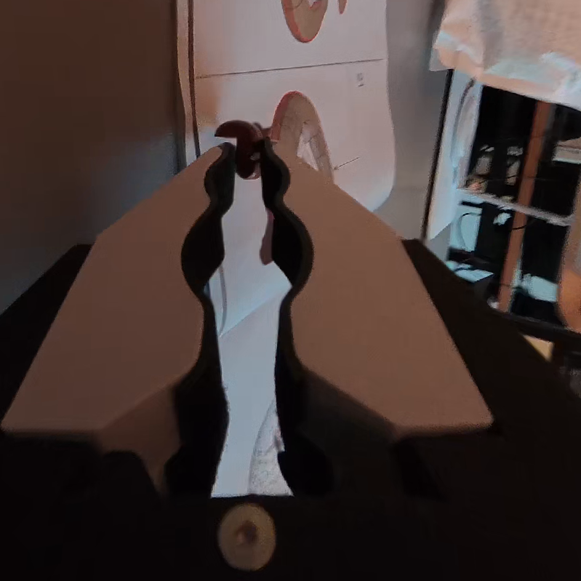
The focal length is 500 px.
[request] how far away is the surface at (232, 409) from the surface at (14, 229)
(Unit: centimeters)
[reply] 14.0 cm.
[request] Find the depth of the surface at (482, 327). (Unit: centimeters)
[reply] 8.3 cm.
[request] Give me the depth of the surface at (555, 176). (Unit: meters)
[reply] 1.545 m.
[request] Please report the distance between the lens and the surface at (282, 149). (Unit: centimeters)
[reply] 12.2 cm.
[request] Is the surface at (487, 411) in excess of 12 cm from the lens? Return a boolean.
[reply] False
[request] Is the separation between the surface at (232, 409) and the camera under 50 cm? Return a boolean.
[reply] True
